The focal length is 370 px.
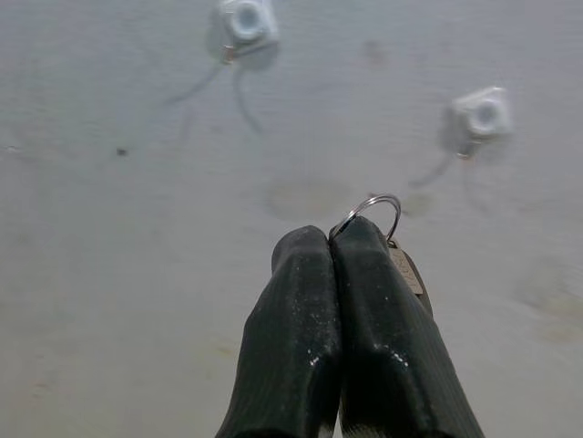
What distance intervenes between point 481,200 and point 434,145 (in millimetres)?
64

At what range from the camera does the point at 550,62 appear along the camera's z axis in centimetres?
29.1

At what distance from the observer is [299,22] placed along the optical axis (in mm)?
296

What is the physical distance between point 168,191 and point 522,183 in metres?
0.308

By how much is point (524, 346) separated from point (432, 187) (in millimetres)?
178

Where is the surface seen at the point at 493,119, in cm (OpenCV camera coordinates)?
(16.6, -7.9, 30.3)

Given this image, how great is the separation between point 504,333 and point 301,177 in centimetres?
23.9

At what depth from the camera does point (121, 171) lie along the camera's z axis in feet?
1.095

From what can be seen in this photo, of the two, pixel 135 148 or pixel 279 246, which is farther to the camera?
pixel 135 148

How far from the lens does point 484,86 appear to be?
0.298 metres

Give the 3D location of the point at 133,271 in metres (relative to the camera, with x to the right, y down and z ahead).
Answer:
(-0.152, 0.054, 0.356)

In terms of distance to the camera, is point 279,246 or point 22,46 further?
point 22,46

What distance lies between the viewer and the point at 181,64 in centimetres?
30.9

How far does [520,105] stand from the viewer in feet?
0.981

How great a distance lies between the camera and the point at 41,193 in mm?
344

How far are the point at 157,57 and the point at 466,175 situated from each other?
28.0 centimetres

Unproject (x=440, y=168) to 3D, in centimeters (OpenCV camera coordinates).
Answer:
(12.7, -4.0, 31.5)

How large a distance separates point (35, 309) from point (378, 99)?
15.27 inches

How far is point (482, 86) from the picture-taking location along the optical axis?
0.977ft

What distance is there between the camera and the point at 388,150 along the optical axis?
0.315 m

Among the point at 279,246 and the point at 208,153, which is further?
the point at 208,153
